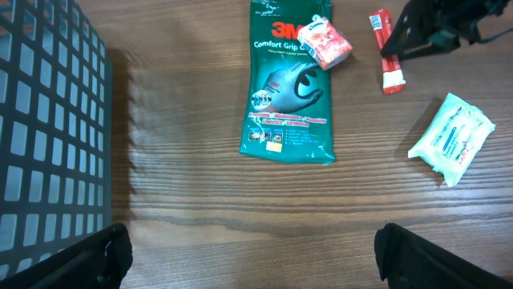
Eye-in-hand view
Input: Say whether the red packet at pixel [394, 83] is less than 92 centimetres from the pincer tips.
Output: Yes
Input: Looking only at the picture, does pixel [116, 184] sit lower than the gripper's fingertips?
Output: No.
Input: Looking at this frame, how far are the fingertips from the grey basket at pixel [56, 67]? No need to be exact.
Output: It's 0.29 metres.
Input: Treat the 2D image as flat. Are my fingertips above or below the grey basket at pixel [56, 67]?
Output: In the 2D image, the fingertips are below the grey basket at pixel [56, 67].
